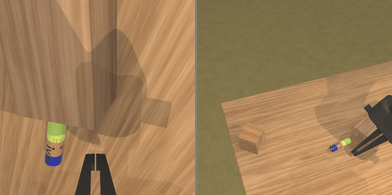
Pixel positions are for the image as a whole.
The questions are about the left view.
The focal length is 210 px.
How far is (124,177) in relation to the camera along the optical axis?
0.540 feet

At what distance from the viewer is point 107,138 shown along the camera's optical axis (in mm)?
154

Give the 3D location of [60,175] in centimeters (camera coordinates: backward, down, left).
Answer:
(-19.3, 7.3, 3.5)

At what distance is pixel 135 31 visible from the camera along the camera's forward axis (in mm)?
116

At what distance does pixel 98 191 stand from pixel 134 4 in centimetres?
15.2

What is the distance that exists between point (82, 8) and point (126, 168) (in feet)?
0.403

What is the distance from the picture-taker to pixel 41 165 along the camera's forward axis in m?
0.197

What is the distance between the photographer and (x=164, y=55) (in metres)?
0.116

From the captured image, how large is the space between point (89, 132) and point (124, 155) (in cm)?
3.1

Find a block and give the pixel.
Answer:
(60,58)

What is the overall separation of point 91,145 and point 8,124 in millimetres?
83

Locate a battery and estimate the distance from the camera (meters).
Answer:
(54, 143), 0.157 meters

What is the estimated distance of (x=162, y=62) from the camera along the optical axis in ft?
0.387

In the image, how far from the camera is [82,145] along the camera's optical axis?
16.6 cm

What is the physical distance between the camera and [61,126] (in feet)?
0.492

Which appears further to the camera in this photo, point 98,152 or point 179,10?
point 98,152

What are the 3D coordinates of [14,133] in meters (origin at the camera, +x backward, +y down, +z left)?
(-0.191, 0.034, 0.078)
